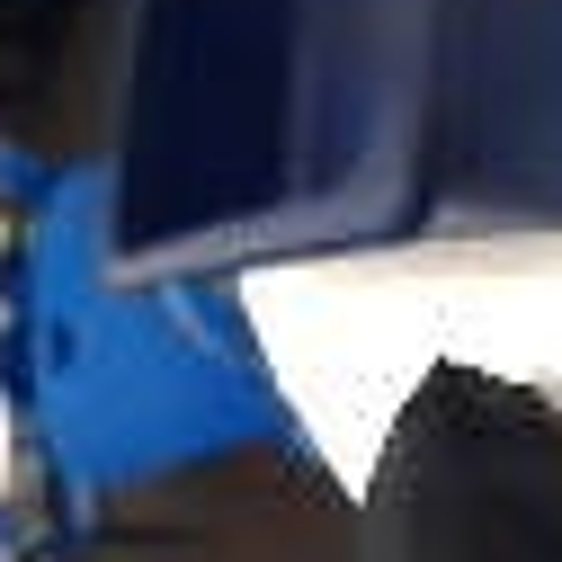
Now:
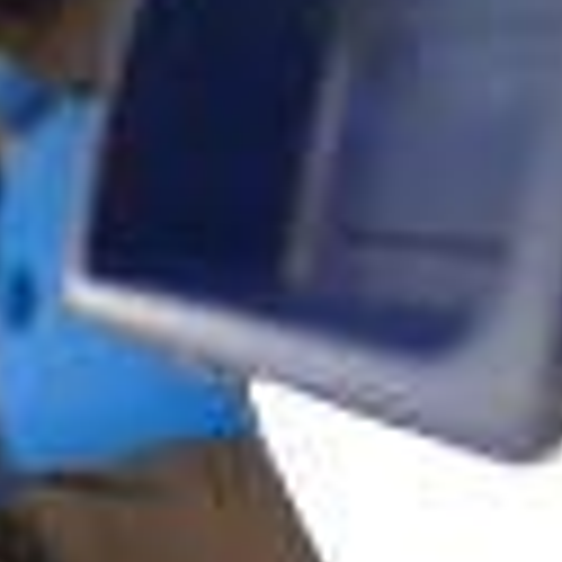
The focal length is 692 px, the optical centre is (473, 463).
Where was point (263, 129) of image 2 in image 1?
[245, 118]
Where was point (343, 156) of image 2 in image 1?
[313, 131]
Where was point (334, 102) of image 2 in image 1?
[301, 90]
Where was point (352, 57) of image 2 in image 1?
[311, 53]
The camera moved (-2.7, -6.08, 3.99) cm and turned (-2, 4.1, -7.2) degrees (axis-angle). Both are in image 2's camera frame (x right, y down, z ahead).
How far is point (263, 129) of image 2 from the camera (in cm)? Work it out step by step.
Same point in image 1: (245, 118)
Lens distortion: too large to triangulate
Depth by eye ~ 26.1 cm
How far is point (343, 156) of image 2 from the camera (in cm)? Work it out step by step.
Same point in image 1: (313, 131)
Lens distortion: too large to triangulate
Depth by eye ~ 27.5 cm
